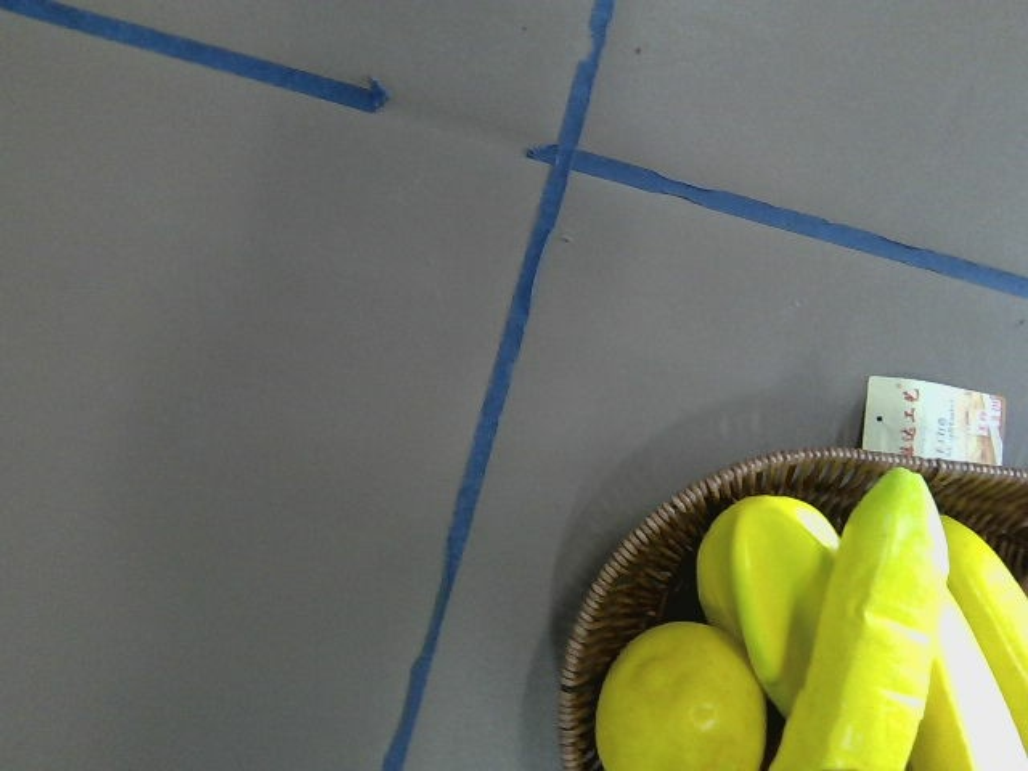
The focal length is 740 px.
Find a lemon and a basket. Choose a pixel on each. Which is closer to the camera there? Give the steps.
Lemon: at (680, 707), depth: about 29.2 cm
Basket: at (644, 587), depth: about 34.5 cm
Compare the depths: 29.2 < 34.5
Closer: lemon
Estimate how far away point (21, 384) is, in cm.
34.4
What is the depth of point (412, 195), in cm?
34.9
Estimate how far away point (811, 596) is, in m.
0.296
